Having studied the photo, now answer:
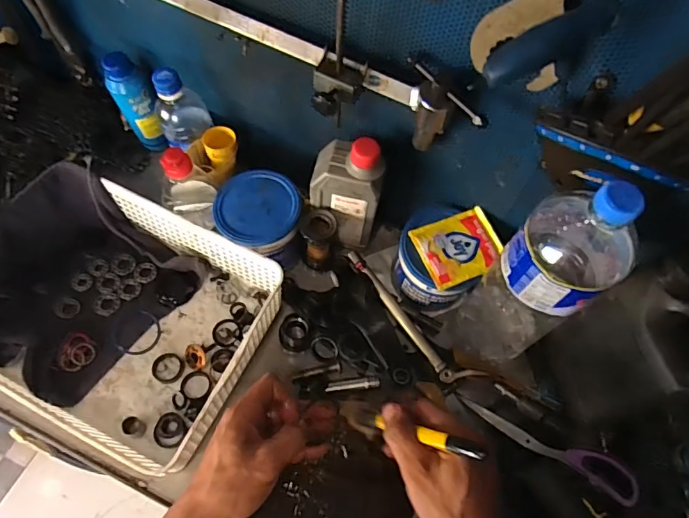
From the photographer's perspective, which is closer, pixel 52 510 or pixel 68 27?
pixel 68 27

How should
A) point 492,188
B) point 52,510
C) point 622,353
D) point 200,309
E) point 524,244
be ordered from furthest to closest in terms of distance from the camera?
point 52,510
point 200,309
point 492,188
point 622,353
point 524,244

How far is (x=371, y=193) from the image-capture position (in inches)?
20.85

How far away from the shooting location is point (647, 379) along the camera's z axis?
1.495 ft

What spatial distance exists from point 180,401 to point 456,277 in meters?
0.34

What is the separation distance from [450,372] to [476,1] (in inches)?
15.14

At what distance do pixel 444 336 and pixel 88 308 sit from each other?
0.44 meters

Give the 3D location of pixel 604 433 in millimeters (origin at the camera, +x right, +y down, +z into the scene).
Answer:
(298, 200, 549)

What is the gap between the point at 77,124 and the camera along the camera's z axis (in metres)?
0.66

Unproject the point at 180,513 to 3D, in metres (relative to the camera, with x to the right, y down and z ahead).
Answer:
(-0.128, 0.198, 0.371)

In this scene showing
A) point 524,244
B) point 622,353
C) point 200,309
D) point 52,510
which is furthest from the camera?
point 52,510

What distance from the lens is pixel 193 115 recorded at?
1.993 ft

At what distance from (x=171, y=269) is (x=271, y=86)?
10.18 inches

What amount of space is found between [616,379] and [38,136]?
0.76 metres

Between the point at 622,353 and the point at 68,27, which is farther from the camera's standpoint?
the point at 68,27

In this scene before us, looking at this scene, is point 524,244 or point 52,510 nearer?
point 524,244

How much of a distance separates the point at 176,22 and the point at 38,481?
125.1 cm

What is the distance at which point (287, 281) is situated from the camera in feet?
1.97

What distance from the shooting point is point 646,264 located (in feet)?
1.53

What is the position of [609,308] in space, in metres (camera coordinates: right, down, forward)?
(0.275, 0.051, 0.496)

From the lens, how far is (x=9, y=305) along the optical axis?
0.56 m

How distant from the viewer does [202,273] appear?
612 millimetres

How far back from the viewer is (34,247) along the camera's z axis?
572mm
